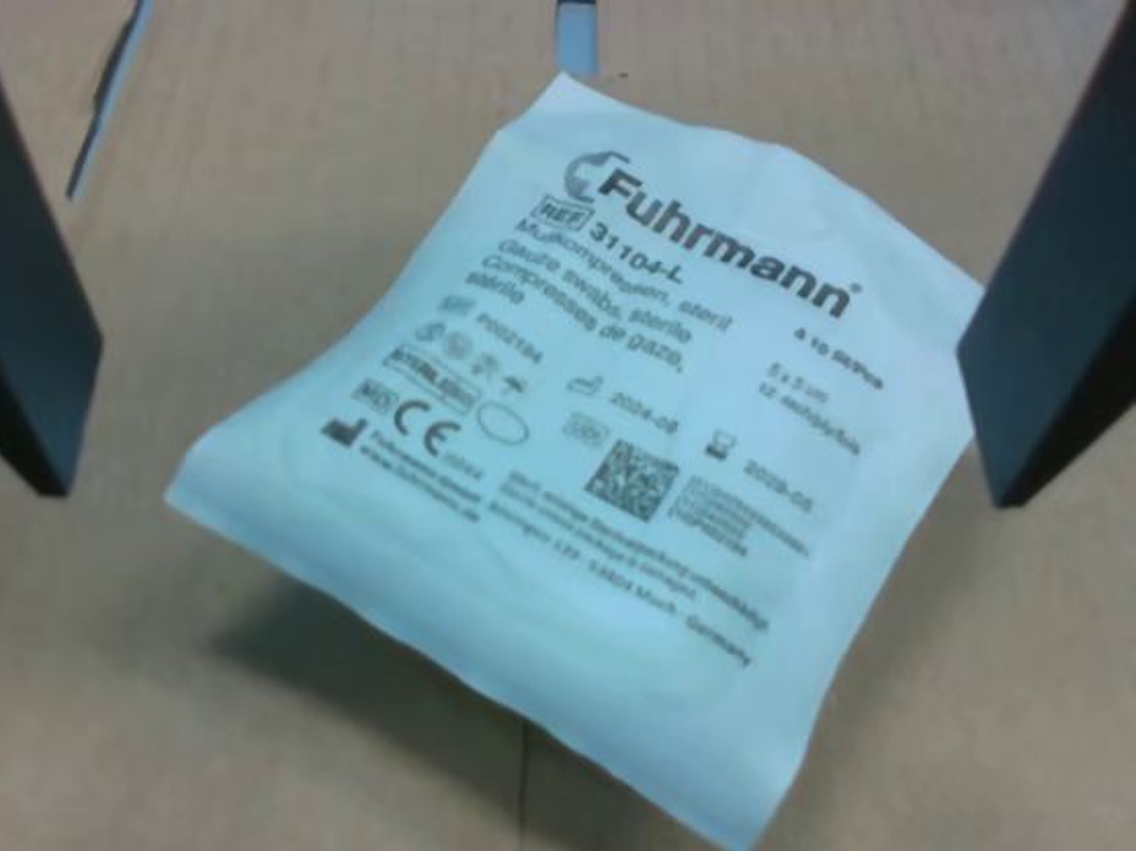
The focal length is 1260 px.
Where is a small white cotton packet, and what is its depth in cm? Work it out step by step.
Position in the image: (584, 453)
Opposite edges: (400, 277), (885, 578)
Apparent size = √((885 - 400)² + (578 - 277)²) = 571 px
Actual size ≈ 6.9 cm
Distance from the camera = focal length × actual size / apparent size = 1260 × 6.9 / 571 = 15.2 cm
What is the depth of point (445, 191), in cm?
21.2
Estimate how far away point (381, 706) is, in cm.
15.3
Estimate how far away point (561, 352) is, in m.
0.152
